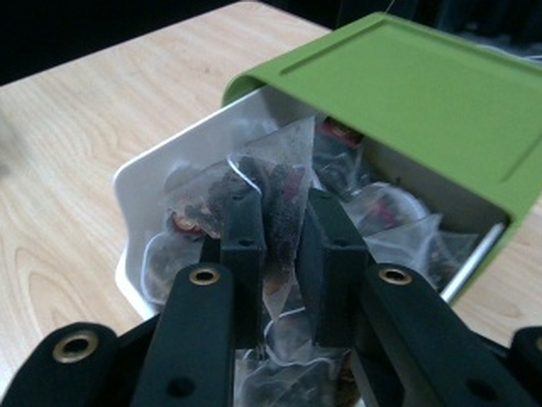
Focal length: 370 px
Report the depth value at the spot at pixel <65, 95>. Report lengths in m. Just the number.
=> 0.401
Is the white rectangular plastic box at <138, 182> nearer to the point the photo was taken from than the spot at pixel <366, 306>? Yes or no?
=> no
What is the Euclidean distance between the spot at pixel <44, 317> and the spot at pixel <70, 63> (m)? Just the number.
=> 0.353
